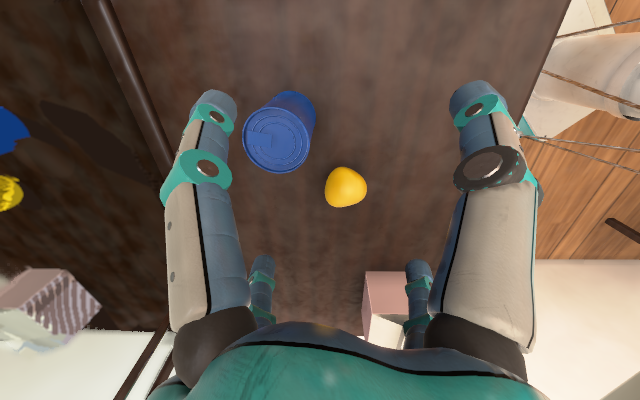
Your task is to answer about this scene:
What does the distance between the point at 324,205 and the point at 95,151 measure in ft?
1.008

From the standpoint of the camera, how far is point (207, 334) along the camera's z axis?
0.134 ft

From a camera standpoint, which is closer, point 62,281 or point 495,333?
point 495,333

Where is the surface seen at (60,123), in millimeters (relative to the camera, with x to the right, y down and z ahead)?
(-263, -78, 229)

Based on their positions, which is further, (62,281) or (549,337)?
(549,337)

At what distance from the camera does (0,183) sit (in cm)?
18.7

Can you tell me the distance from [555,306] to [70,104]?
6.237 ft

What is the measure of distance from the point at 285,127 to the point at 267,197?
193mm

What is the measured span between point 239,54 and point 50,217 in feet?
0.859

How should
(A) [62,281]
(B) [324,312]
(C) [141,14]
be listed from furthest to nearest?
(B) [324,312] > (C) [141,14] > (A) [62,281]

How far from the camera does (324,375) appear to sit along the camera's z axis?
2.7cm

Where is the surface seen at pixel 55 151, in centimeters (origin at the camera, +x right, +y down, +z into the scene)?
(-26.3, -4.8, 22.4)

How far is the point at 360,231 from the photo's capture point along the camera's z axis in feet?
1.393

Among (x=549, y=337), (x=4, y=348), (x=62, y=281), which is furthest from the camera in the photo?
(x=549, y=337)

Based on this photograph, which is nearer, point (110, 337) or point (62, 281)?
point (62, 281)

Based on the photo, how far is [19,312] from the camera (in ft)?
0.647

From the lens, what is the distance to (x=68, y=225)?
0.769 feet

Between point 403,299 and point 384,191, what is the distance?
0.697ft

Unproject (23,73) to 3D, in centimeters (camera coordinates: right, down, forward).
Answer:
(-26.5, -11.3, 20.2)

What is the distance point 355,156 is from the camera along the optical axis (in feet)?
1.129

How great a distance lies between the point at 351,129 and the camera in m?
0.322

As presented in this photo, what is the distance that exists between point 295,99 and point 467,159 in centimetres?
23.4

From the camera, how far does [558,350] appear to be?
1020 millimetres
